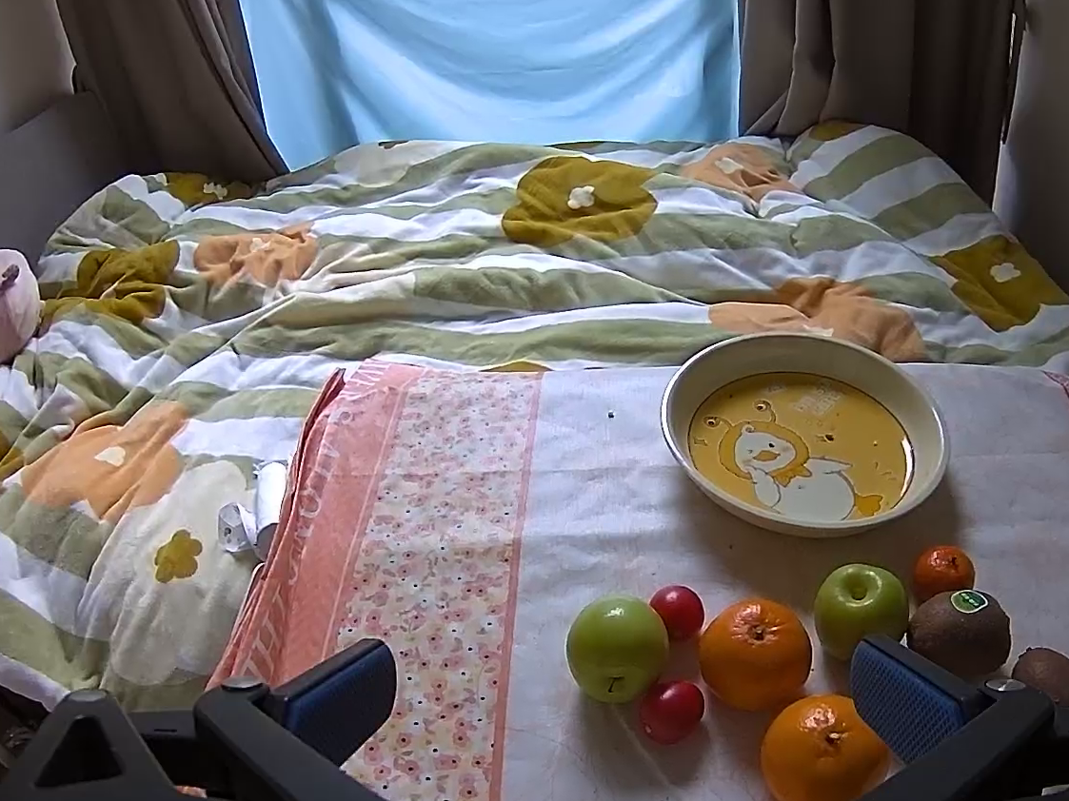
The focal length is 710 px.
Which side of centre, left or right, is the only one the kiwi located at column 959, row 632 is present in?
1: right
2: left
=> 1
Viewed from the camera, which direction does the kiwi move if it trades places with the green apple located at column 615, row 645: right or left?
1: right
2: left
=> 2
